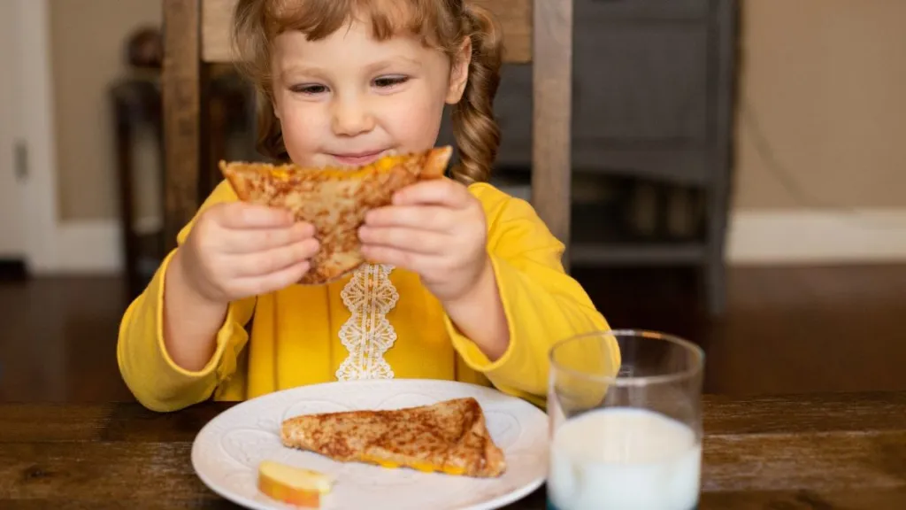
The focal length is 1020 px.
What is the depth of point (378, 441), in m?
0.760
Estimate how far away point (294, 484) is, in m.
0.680
